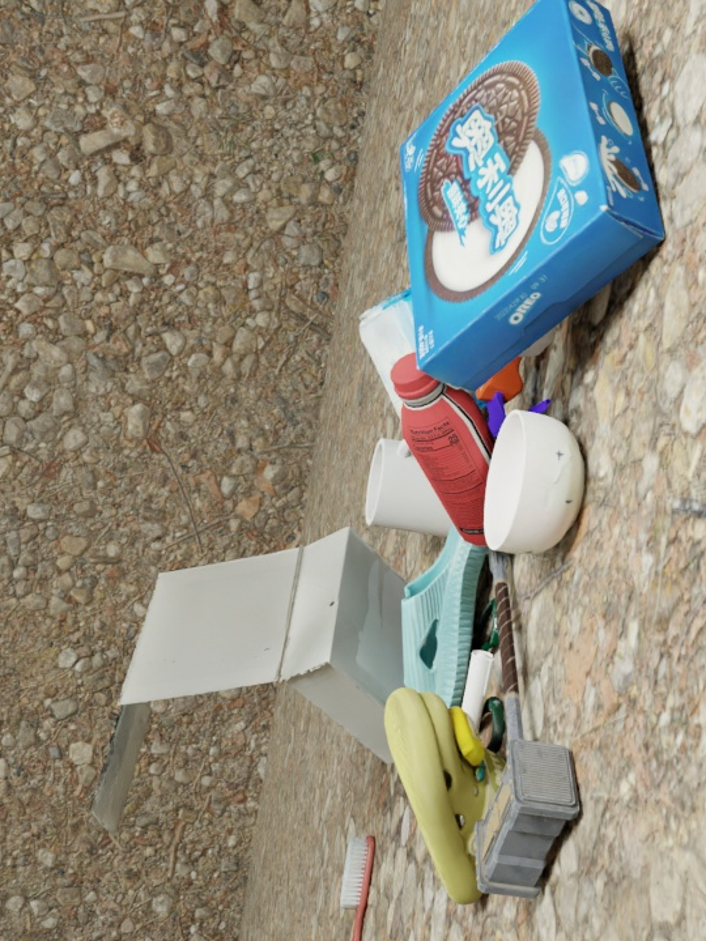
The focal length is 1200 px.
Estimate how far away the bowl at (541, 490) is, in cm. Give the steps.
Edges: (533, 411), (533, 554)
Actual size across the view ~ 10.3 cm
Size in pixels = 554 - 411 = 143 px
Depth = focal length * actual size / size in pixels = 1200 * 10.3 / 143 = 86.4 cm
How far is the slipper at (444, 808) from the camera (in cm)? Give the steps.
Edges: (396, 688), (478, 899)
Actual size across the view ~ 17.3 cm
Size in pixels = sqrt((478 - 396)**2 + (899 - 688)**2) = 226 px
Depth = focal length * actual size / size in pixels = 1200 * 17.3 / 226 = 91.9 cm
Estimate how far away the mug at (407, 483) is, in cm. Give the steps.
Edges: (402, 440), (402, 530)
Actual size across the view ~ 9.3 cm
Size in pixels = 530 - 440 = 90 px
Depth = focal length * actual size / size in pixels = 1200 * 9.3 / 90 = 124.0 cm
